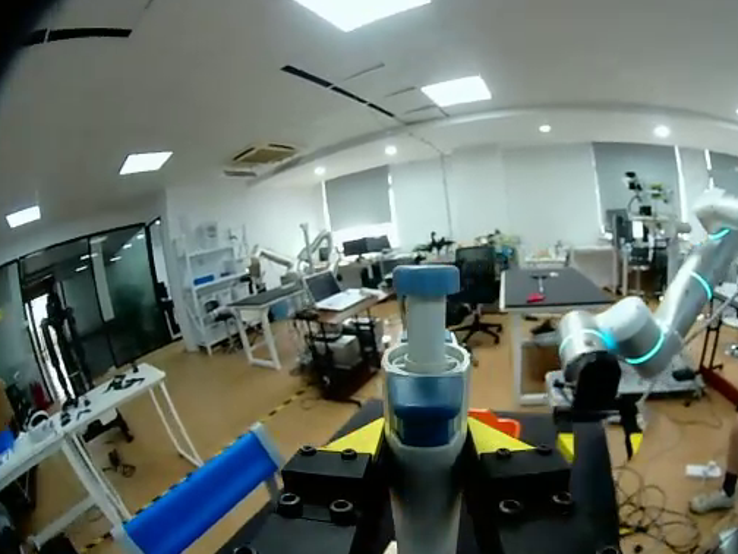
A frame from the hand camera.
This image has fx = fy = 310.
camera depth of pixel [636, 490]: 0.78 m
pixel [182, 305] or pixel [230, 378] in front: pixel [230, 378]
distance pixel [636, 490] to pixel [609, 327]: 1.24 m
